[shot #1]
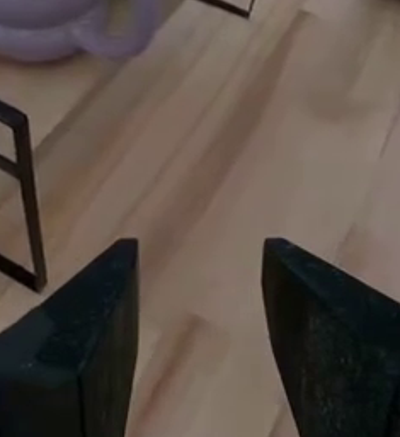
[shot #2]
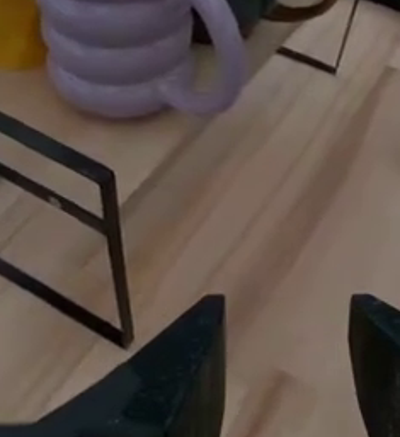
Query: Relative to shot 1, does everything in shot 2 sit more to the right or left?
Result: right
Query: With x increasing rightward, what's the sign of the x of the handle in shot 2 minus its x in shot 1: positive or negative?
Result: positive
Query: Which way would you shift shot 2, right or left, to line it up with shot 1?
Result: left
